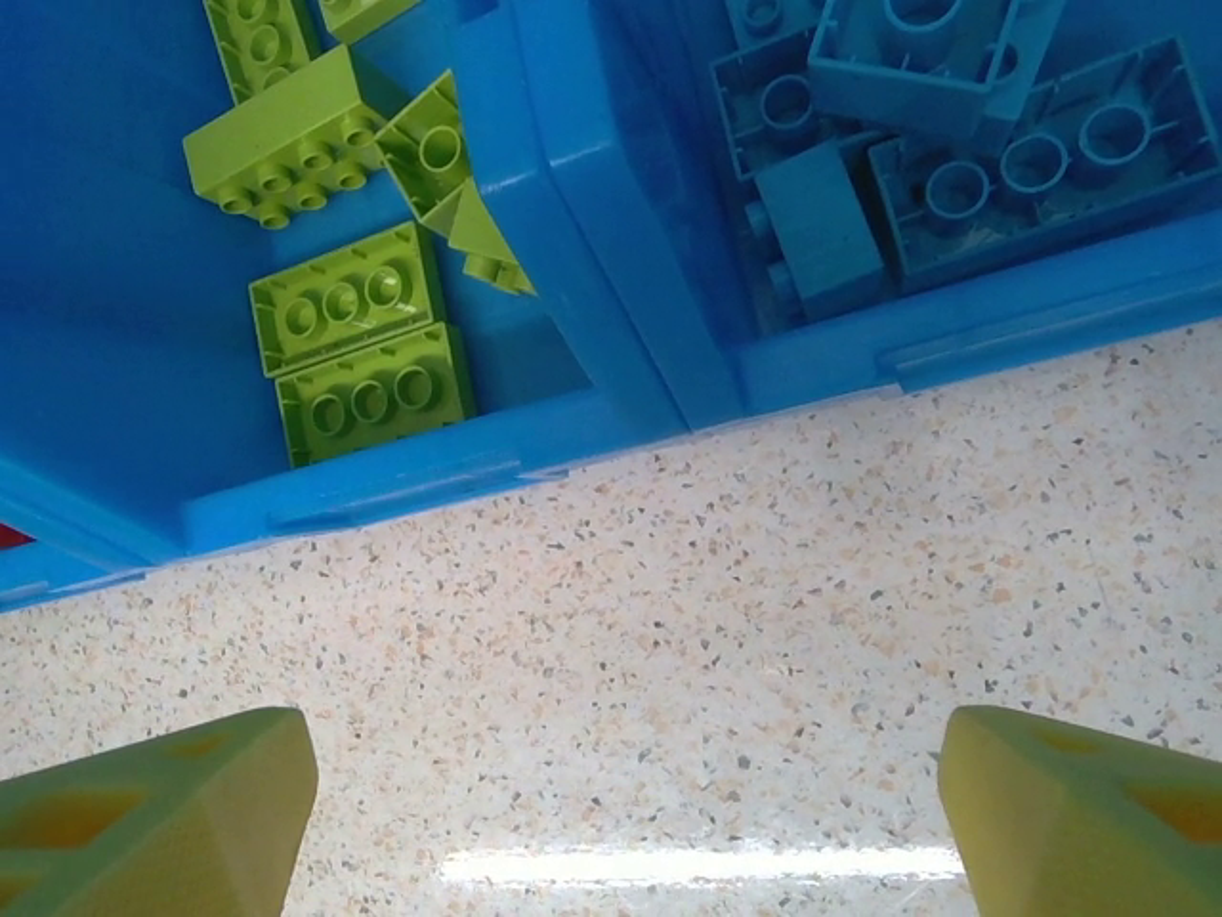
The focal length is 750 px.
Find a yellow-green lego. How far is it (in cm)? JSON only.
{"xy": [294, 148], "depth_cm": 21.9}
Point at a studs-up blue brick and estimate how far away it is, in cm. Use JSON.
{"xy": [808, 220], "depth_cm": 17.1}
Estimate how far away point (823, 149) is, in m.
0.169
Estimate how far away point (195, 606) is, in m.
0.270
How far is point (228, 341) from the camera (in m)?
0.232
